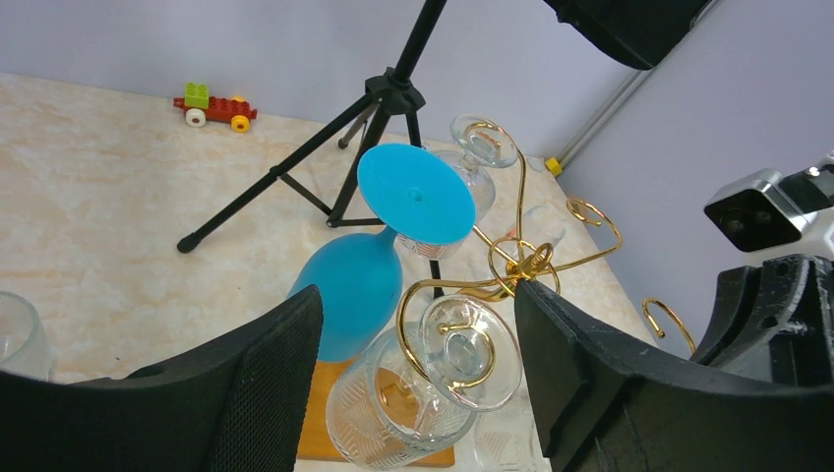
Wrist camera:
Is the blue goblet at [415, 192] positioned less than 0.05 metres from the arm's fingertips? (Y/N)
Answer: N.
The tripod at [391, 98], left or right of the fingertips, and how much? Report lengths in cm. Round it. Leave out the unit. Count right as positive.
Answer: -3
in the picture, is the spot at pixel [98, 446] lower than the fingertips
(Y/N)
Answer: Y.
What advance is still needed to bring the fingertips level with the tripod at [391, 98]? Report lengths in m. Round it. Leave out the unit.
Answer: 0.32
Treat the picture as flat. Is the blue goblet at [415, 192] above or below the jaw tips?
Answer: Above.
